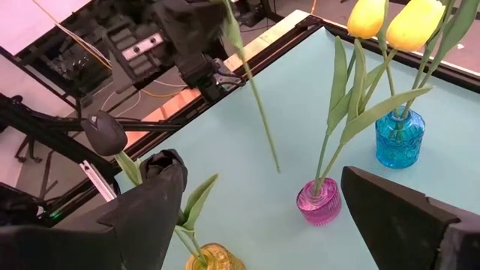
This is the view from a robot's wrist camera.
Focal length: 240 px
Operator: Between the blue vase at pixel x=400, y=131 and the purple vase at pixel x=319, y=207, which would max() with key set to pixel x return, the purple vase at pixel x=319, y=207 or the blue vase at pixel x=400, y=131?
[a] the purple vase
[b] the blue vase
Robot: b
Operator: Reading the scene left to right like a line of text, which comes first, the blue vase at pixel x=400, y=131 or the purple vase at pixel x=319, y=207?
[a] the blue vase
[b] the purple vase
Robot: b
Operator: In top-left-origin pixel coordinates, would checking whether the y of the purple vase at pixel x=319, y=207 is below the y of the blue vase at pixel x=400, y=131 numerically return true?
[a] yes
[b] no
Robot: b
